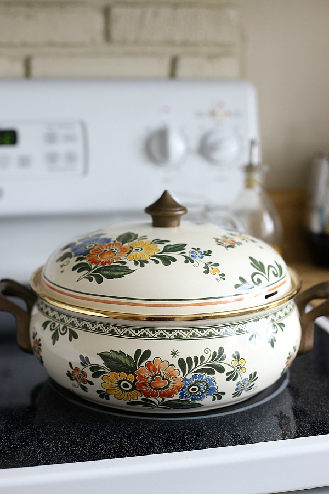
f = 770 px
The real-world length of the glass cruet bottle at pixel (258, 204) comes to approximately 17 cm.
The true length of the pot lid at pixel (165, 270), not its pixel size, is 24 cm.
Weighing the pot lid at pixel (165, 270) against the glass cruet bottle at pixel (258, 204) for camera distance, the nearer is the pot lid.
